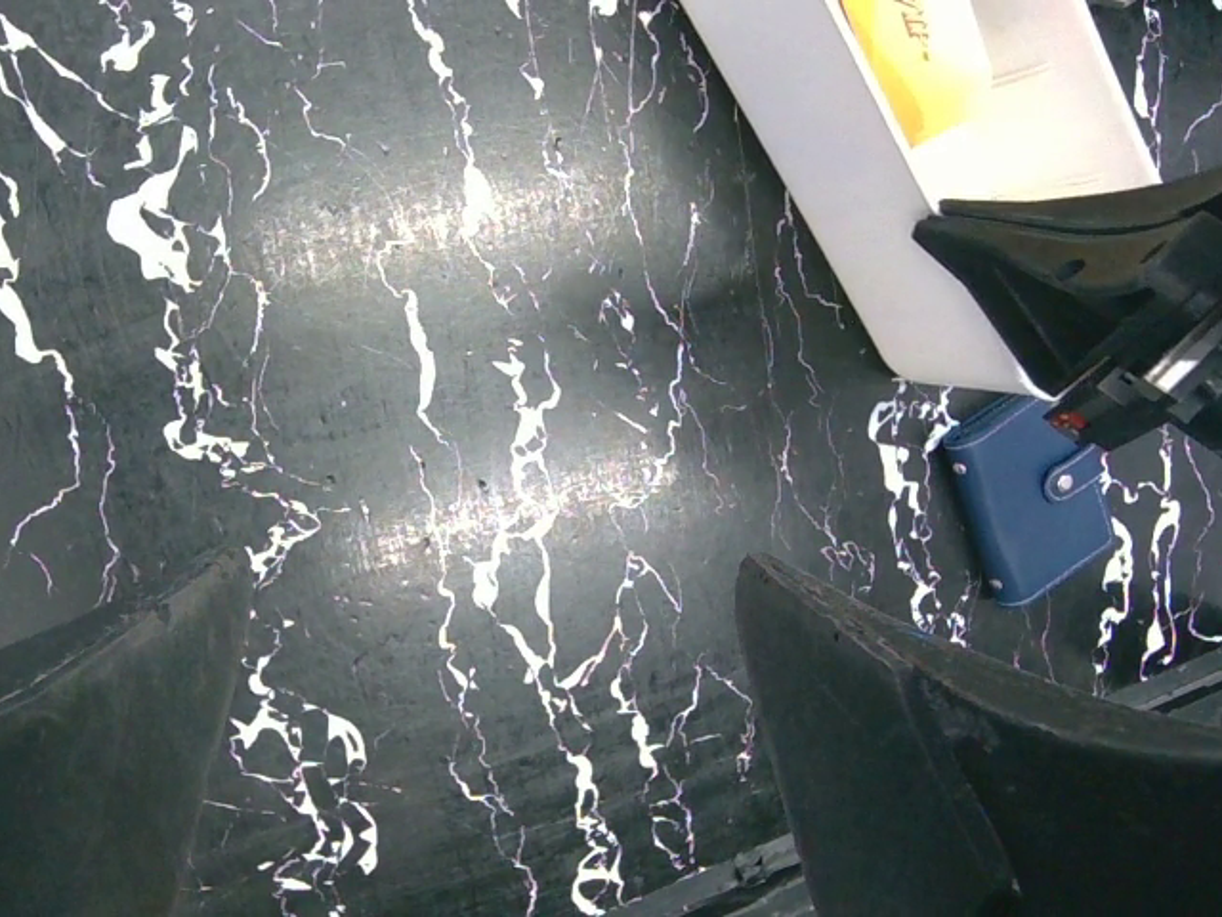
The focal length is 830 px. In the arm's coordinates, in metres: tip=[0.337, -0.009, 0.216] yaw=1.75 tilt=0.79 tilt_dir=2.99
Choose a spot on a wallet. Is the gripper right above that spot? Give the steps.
Wallet: at (1024, 472)
Where the gripper would land: (342, 446)
Gap right in the picture ~ 0.347 m
Gap up in the picture ~ -0.024 m
Picture right, in the arm's axes = (cos(yaw), sin(yaw)) = (cos(1.75), sin(1.75)) = (-0.178, 0.984)
Picture up, in the arm's axes = (-sin(yaw), cos(yaw)) = (-0.984, -0.178)
Move = gap right * picture right + gap up * picture up = 0.347 * (-0.178, 0.984) + (-0.024) * (-0.984, -0.178) = (-0.038, 0.346) m
Target = tip + move = (0.337, -0.009) + (-0.038, 0.346) = (0.299, 0.337) m
Length of the move = sqrt((-0.038)**2 + 0.346**2) = 0.348 m
Lined up (within 0.02 m)? 0.348 >= 0.02, so no
